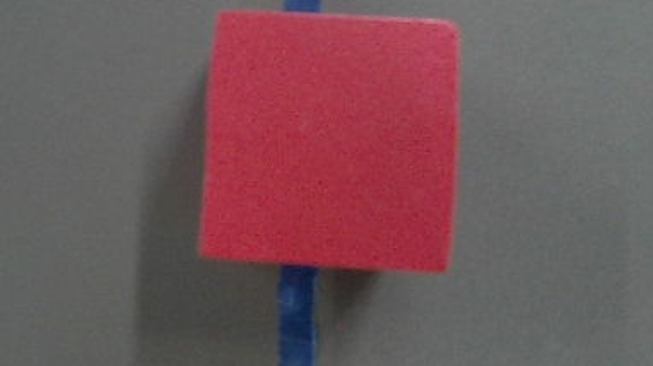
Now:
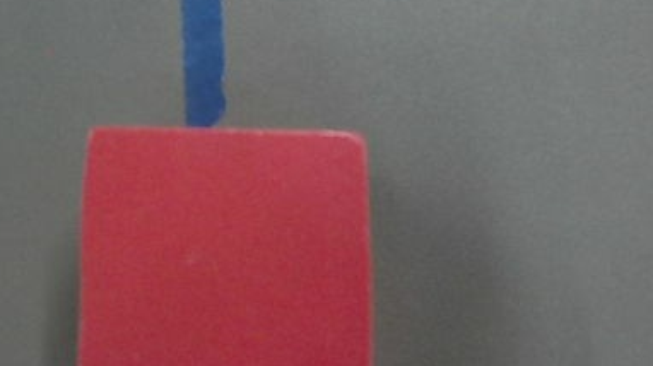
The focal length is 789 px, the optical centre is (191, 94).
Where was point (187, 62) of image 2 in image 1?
out of view
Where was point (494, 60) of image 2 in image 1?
out of view
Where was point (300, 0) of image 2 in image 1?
out of view
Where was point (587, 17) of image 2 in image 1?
out of view
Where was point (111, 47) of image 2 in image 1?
out of view
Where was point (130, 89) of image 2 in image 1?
out of view
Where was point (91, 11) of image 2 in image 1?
out of view
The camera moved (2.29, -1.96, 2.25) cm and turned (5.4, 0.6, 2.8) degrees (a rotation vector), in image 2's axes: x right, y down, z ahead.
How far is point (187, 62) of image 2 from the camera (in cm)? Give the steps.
Match in image 1: out of view, so can't triangulate
Estimated depth ≈ 19.2 cm
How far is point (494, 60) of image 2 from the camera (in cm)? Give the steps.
Match in image 1: out of view, so can't triangulate
Estimated depth ≈ 18.8 cm
